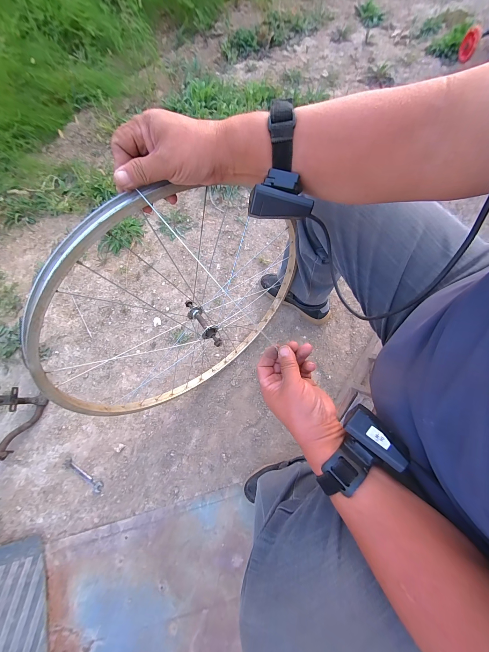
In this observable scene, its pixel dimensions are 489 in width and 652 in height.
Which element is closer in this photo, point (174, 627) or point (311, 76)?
point (174, 627)

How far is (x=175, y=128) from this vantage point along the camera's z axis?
0.229 m

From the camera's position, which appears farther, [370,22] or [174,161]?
[370,22]

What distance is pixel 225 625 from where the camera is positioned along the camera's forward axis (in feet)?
1.874

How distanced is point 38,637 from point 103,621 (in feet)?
0.516

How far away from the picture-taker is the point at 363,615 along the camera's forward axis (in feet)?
0.748

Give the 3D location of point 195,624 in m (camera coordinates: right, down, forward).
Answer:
(-0.119, 0.731, 0.563)

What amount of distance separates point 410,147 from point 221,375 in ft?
2.254

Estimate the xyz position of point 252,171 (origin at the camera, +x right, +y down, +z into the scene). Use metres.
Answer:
(0.009, -0.175, 0.261)

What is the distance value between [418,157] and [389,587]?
0.383 metres

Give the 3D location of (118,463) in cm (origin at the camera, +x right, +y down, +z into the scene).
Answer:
(-38.1, 41.8, 69.9)

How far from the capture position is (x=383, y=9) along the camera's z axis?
46.74 inches

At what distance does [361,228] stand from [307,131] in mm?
184

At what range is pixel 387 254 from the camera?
1.159 feet

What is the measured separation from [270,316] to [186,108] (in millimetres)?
1118

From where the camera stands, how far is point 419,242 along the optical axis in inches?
13.12

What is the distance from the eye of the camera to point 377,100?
0.675 ft

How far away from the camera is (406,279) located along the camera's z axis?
1.151 feet

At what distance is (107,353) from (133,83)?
1.335 m

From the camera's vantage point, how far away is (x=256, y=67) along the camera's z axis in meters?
1.211

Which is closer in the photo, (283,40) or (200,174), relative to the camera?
(200,174)

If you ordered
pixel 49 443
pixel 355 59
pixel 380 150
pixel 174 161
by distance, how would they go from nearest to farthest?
pixel 380 150 → pixel 174 161 → pixel 49 443 → pixel 355 59

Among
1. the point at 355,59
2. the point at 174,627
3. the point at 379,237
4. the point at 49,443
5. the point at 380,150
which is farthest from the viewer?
the point at 355,59
